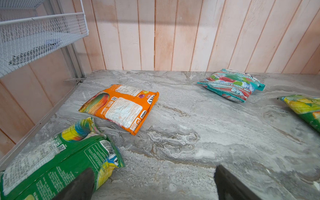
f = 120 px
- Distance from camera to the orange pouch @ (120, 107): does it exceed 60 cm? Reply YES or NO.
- NO
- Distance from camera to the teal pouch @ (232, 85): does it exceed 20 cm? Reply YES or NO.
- YES
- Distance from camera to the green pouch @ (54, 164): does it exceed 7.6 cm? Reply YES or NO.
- YES
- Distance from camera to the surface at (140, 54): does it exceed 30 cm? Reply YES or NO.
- YES
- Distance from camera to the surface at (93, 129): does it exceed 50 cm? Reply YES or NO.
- NO
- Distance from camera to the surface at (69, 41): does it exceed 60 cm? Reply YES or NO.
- NO
